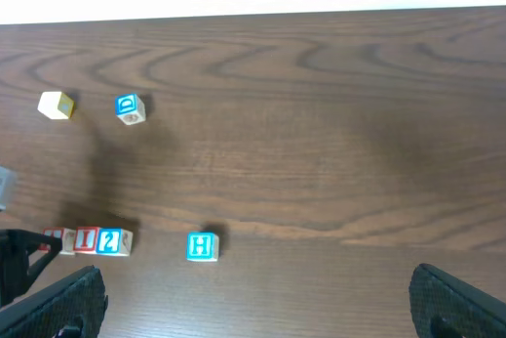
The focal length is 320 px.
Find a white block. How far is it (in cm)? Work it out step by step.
Position in the image: (129, 103)
Opposite edges: (126, 94), (133, 123)
Size in pixels = √((133 − 126)² + (123 − 94)²) = 30 px
Actual size ≈ 4.0 cm
Distance = focal length × actual size / size in pixels = 320 × 4.0 / 30 = 42.7 cm
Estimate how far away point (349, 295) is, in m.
0.354
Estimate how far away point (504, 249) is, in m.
0.349
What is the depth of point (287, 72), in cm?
45.7
